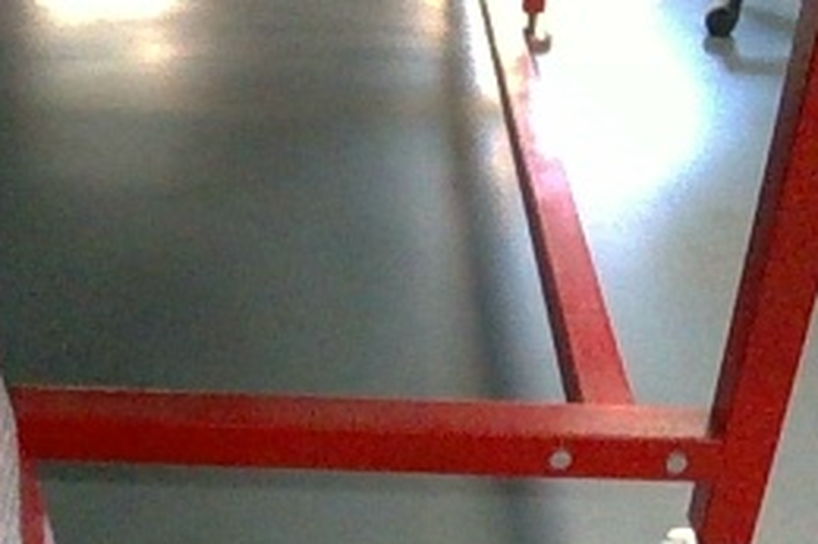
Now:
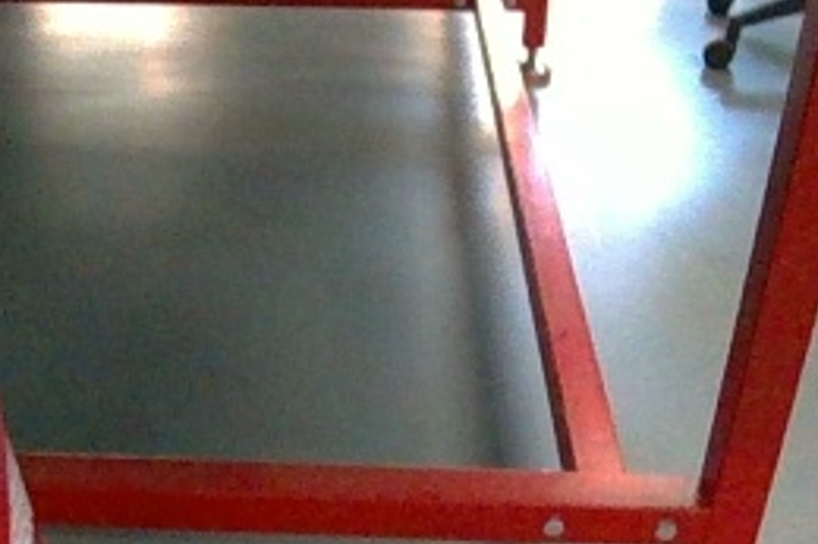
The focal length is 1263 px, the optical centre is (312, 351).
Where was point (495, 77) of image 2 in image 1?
[496, 37]
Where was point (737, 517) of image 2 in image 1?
[750, 451]
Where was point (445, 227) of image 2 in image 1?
[445, 185]
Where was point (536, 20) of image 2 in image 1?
out of view
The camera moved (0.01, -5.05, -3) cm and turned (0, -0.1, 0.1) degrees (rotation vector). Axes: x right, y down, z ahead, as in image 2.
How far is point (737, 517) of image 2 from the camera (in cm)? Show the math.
Match in image 1: (750, 451)
Lens distortion: small
Without the rotation = (750, 451) rotated by (0, 0.1, -0.1) degrees = (753, 450)
Parallax in y = 450 - 517 = -67 px
Pixels from centre = 450 - 351 = 99 px
Depth = (focal length × move down - pixels from centre × move ahead) / parallax = (1263 × (-5.05) - 99 × (-3)) / (-67) = (-6378.15 - (-297)) / (-67) = -6081.15 / (-67) = 90.8 cm
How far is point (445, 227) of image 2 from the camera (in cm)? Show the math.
Match in image 1: (445, 185)
Lens distortion: small
Without the rotation = (445, 185) rotated by (0, 0.1, -0.1) degrees = (447, 185)
Parallax in y = 185 - 227 = -42 px
Pixels from centre = 185 - 351 = -166 px
Depth = (focal length × move down - pixels from centre × move ahead) / parallax = (1263 × (-5.05) - (-166) × (-3)) / (-42) = (-6378.15 - 498) / (-42) = -6876.15 / (-42) = 163.7 cm
